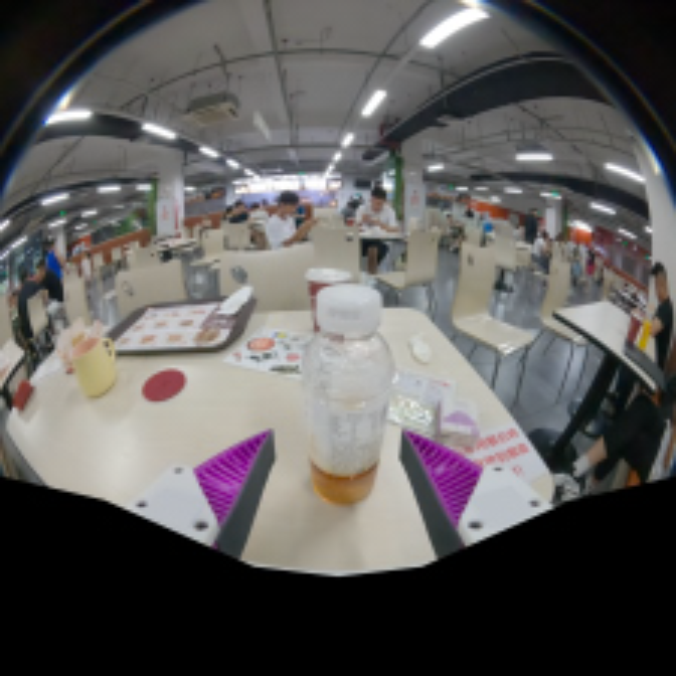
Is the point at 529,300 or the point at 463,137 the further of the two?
the point at 463,137

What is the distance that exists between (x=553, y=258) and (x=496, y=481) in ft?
17.835

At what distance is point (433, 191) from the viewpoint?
6691 millimetres

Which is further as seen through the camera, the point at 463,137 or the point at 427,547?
the point at 463,137

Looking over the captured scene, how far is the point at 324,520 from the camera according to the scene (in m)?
0.211

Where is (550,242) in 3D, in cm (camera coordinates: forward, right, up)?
(369.0, 426.9, 189.4)

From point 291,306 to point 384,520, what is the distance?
81.9cm

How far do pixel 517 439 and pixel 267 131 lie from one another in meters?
4.667

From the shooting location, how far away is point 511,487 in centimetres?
7.2

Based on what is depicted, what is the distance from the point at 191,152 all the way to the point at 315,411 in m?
7.258

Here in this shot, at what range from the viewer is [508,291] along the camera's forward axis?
361.8cm

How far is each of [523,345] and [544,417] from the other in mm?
666

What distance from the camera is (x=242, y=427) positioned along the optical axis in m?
0.320

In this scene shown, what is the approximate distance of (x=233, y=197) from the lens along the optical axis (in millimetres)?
6905

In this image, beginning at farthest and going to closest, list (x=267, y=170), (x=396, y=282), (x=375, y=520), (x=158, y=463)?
(x=267, y=170)
(x=396, y=282)
(x=158, y=463)
(x=375, y=520)

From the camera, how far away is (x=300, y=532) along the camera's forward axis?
197 mm

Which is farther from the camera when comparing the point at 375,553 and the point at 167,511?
the point at 375,553

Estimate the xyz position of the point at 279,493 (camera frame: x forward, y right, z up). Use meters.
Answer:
(0.237, -0.062, -0.164)

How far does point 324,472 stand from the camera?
8.08 inches

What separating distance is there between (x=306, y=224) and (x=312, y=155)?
6114mm

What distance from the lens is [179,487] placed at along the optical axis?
0.075 m

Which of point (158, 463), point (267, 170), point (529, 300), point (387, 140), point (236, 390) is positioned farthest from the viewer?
point (267, 170)

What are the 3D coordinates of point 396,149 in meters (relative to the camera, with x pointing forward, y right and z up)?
(5.886, 1.643, 5.279)
